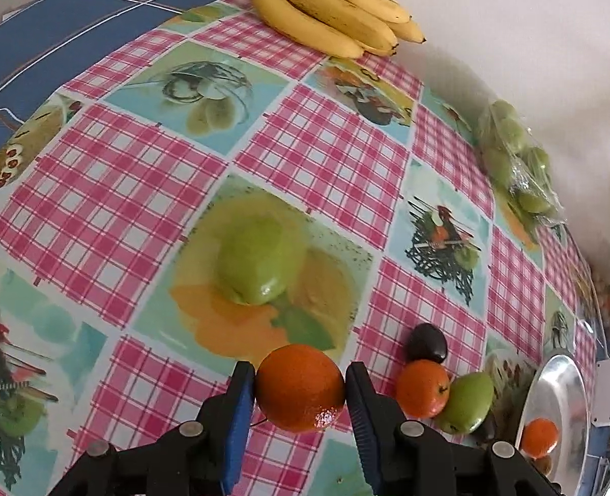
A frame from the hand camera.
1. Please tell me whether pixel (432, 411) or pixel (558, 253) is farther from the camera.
Pixel (558, 253).
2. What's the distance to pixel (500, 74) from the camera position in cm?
33.2cm.
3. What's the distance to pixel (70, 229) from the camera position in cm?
14.1cm.
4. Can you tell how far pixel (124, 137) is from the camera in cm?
17.6cm.
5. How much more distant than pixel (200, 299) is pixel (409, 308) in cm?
5.1cm.
